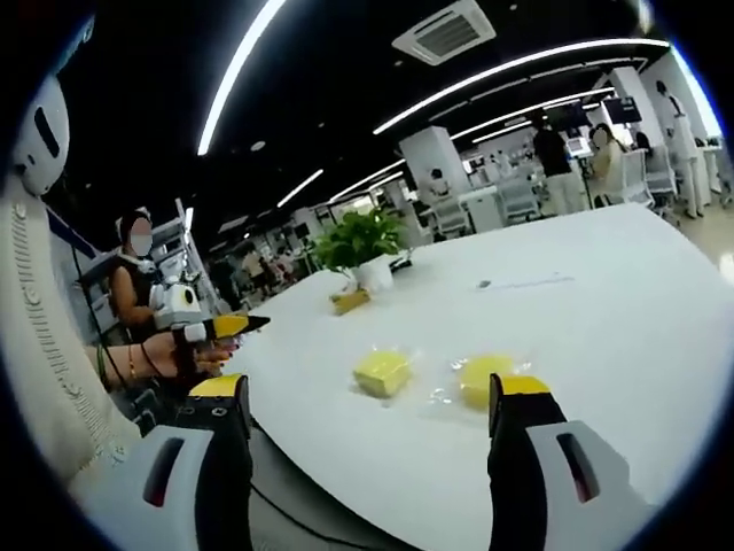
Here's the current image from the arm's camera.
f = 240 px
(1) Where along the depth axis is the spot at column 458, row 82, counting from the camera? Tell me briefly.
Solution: About 2.79 m from the camera.
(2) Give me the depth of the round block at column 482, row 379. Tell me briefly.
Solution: Depth: 0.28 m.
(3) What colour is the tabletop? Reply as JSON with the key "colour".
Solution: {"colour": "white"}
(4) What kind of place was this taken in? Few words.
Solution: An indoor open-plan office
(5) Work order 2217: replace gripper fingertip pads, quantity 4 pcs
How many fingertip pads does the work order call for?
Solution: The work order calls for 4 pcs.
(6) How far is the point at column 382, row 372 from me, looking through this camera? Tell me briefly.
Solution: 0.39 m.
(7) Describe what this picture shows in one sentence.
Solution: A fisheye view past two gripper jaws shows a table with a potted plant and a couple of yellow items in clear wrappers, with people in the room behind.
